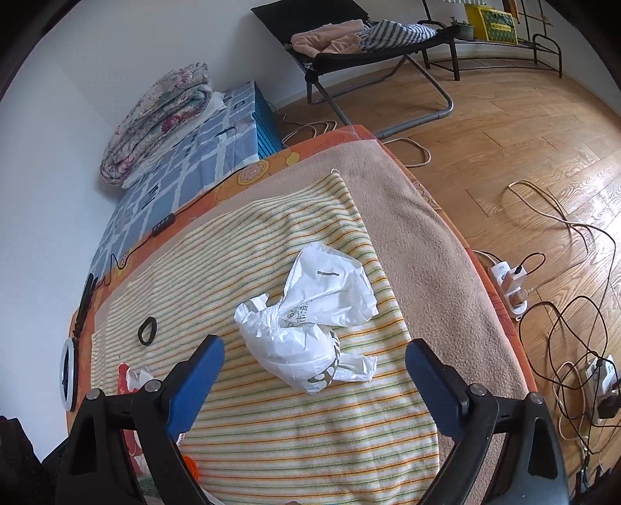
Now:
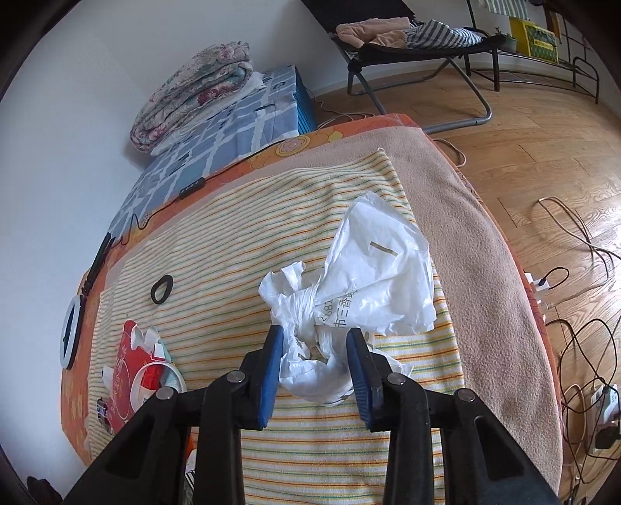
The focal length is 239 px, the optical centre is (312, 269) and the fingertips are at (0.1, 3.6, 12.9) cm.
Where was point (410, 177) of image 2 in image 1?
[365, 196]
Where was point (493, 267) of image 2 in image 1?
[452, 279]
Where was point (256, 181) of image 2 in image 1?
[220, 217]
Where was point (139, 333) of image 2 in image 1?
[133, 375]
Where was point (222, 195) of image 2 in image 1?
[192, 233]
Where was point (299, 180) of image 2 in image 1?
[259, 213]
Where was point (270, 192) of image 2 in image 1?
[234, 228]
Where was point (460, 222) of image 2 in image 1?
[416, 237]
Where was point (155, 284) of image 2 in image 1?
[140, 326]
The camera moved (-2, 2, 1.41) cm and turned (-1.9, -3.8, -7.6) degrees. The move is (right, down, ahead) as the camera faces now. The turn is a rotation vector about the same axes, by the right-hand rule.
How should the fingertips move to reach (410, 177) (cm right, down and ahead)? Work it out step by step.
Match in image 1: (365, 196)
Lens distortion: too large to triangulate
Depth ≈ 22.3 cm
Right of the camera ≈ 10.4 cm
Down from the camera ≈ -9.7 cm
From the fingertips = (right, down, depth) - fingertips = (10.4, -9.7, 22.3) - (0.1, 3.6, 12.9) = (10.3, -13.3, 9.4) cm
If I closed now, would that point be between the fingertips? no
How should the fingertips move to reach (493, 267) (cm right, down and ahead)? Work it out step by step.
Match in image 1: (452, 279)
Lens distortion: too large to triangulate
Depth ≈ 15.2 cm
Right of the camera ≈ 14.6 cm
Down from the camera ≈ -0.2 cm
From the fingertips = (right, down, depth) - fingertips = (14.6, -0.2, 15.2) - (0.1, 3.6, 12.9) = (14.5, -3.8, 2.3) cm
If I closed now, would that point be between the fingertips? no
